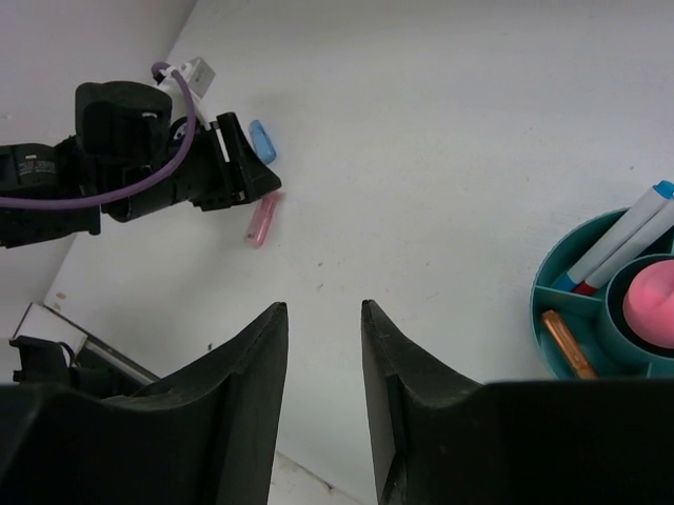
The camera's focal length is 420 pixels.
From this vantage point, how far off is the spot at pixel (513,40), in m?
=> Approximately 0.476 m
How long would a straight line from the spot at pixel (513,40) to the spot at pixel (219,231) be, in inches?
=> Approximately 17.4 in
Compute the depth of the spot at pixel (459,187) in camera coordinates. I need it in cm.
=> Approximately 44.6 cm
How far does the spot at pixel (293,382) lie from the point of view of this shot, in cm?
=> Approximately 45.9 cm
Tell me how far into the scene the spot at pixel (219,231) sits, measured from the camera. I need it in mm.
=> Approximately 588 mm
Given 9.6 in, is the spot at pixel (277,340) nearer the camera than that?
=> Yes
